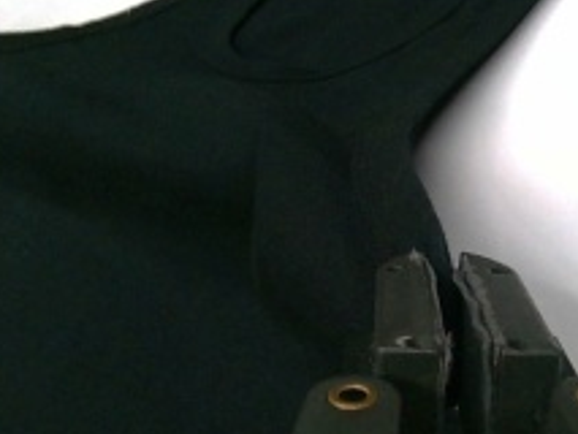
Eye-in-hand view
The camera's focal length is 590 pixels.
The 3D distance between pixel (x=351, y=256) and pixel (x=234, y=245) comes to 5.5 cm.
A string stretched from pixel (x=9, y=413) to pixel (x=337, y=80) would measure 18.6 cm.
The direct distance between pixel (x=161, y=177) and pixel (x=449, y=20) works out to 14.3 cm.
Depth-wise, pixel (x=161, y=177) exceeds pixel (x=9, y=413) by 3.8 cm.
